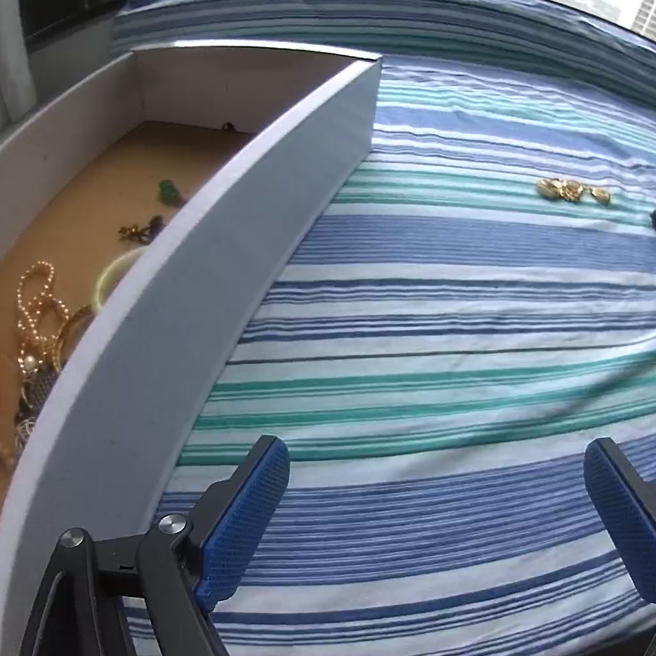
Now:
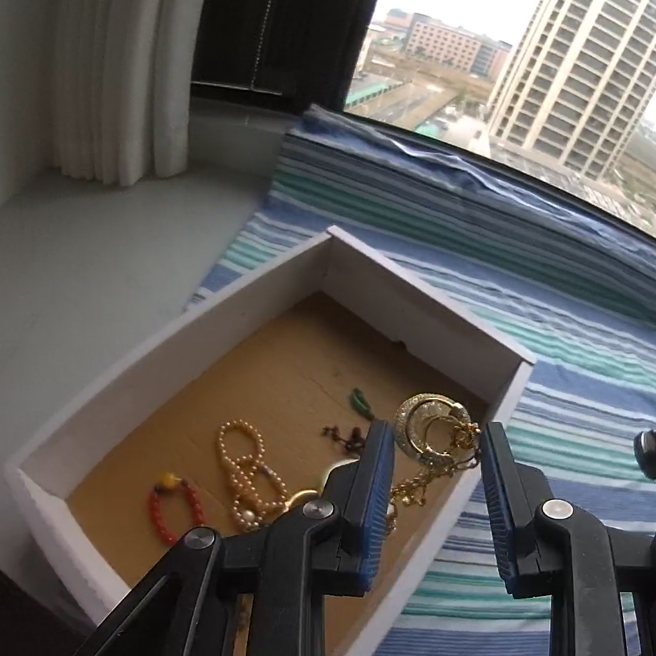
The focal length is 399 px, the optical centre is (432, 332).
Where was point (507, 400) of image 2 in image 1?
[325, 87]
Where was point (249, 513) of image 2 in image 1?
[29, 359]
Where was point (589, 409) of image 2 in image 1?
[511, 147]
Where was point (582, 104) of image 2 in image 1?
out of view
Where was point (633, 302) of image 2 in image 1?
[551, 61]
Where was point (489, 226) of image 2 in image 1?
[343, 13]
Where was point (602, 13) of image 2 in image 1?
out of view
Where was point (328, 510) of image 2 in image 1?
on the gripper
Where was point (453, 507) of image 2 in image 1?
[197, 205]
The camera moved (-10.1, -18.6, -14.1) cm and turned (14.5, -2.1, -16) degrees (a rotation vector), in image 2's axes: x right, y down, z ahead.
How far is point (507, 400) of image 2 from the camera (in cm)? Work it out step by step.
In image 1: (325, 87)
Lens distortion: too large to triangulate
Depth ~ 40.3 cm
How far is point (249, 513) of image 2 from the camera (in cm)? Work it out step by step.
In image 1: (29, 359)
Lens distortion: too large to triangulate
Depth ~ 31.9 cm
